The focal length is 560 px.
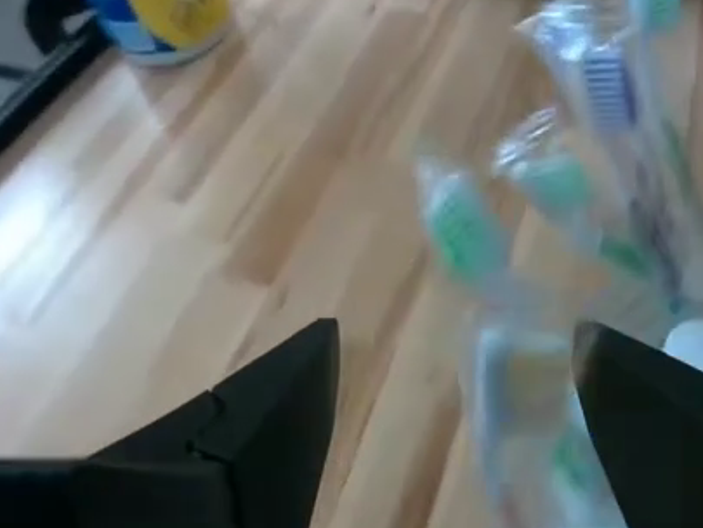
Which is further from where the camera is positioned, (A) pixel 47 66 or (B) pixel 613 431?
(A) pixel 47 66

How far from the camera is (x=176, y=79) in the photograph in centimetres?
48.7

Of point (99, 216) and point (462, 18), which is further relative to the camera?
point (462, 18)

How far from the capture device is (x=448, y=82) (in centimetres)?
42.2

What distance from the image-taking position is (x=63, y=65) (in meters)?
0.505

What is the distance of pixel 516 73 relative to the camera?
41.3 cm

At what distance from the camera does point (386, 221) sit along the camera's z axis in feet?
1.172

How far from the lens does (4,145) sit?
0.471m

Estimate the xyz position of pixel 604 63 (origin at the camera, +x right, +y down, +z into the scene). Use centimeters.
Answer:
(7.3, -5.7, 15.3)

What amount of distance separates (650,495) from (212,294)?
30.3cm

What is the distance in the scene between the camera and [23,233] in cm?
41.3

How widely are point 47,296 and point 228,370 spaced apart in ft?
0.468

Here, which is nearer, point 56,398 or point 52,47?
point 56,398

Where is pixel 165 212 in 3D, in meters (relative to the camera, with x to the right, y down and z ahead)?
(-0.126, -0.035, 0.399)

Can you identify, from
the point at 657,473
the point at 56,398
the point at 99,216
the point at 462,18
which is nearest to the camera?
the point at 657,473

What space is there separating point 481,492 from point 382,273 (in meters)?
0.134

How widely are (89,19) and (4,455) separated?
38.7 cm

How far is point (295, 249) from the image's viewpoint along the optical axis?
1.176 ft

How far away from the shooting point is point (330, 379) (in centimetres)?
9.8

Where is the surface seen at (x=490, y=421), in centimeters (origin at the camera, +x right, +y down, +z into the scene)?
(6.9, 7.7, 27.2)

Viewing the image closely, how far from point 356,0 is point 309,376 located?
1.630ft

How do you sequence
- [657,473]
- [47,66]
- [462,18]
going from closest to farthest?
[657,473]
[462,18]
[47,66]

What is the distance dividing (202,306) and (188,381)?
0.157 ft
